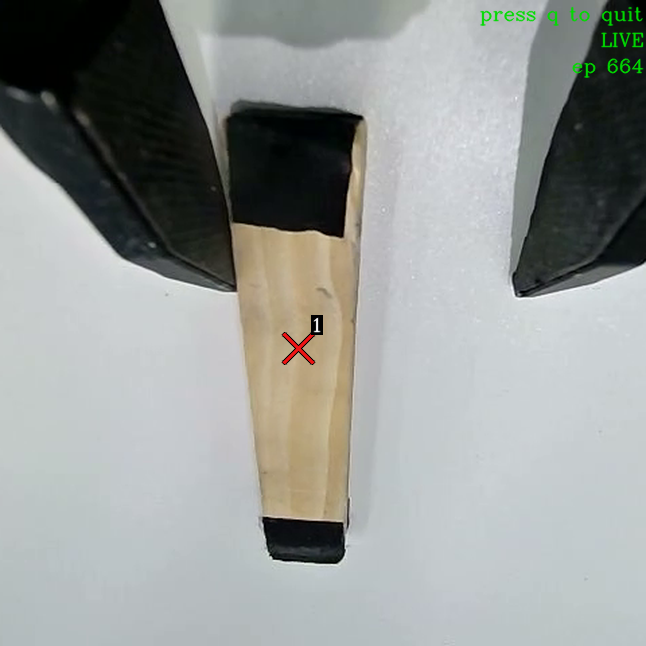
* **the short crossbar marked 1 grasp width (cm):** 2.7
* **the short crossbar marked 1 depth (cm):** 9.9
